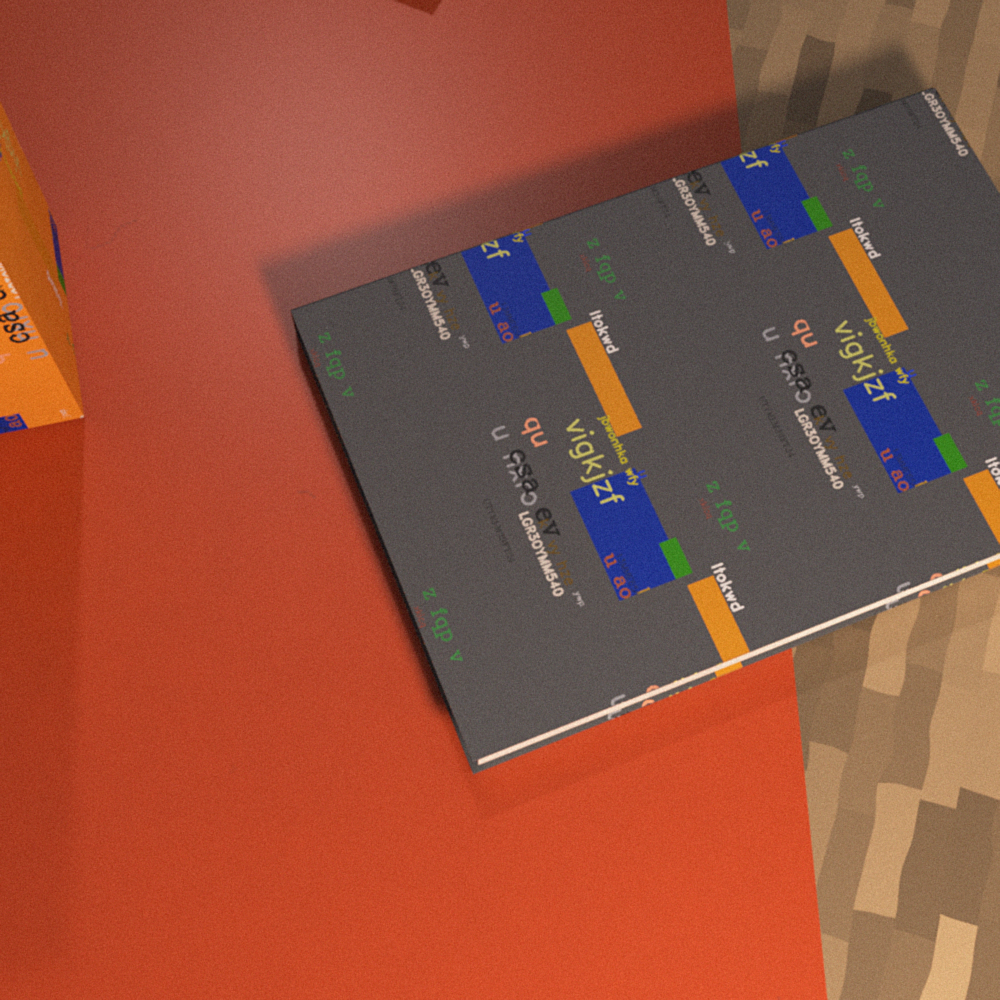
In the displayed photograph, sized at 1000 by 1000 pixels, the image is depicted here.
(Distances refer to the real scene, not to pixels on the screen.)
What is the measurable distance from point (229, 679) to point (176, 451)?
0.213 ft

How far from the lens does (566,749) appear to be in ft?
1.322

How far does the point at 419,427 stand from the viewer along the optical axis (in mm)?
421

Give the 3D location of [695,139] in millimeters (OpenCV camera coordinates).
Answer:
(56, -104, 472)

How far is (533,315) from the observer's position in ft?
1.424

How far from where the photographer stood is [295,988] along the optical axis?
38.1cm

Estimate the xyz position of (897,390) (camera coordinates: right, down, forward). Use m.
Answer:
(0.103, -0.028, 0.426)

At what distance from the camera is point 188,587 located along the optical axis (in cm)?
41.9

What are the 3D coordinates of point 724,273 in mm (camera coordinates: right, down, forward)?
(60, -61, 439)

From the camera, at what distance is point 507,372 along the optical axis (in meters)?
0.427

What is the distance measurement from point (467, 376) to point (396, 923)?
0.139 metres

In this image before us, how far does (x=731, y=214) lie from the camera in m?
0.446

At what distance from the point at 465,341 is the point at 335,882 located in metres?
0.142

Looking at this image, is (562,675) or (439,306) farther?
(439,306)

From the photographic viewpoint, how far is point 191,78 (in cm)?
48.0

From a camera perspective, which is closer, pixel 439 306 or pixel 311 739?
pixel 311 739

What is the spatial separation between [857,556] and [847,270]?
8.2cm

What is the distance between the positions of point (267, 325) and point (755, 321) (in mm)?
132

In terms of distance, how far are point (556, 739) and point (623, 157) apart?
172 mm

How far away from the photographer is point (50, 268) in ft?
1.418
